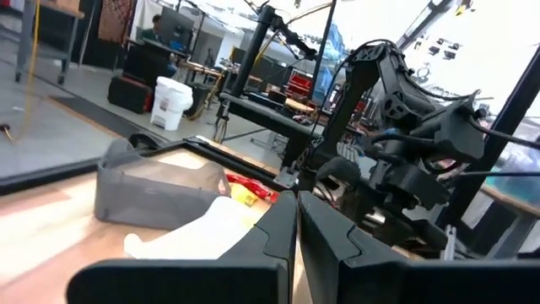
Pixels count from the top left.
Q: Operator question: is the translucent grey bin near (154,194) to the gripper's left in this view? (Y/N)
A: Y
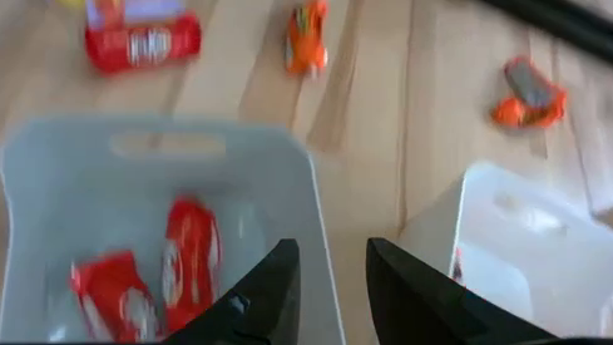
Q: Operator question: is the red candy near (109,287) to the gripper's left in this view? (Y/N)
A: Y
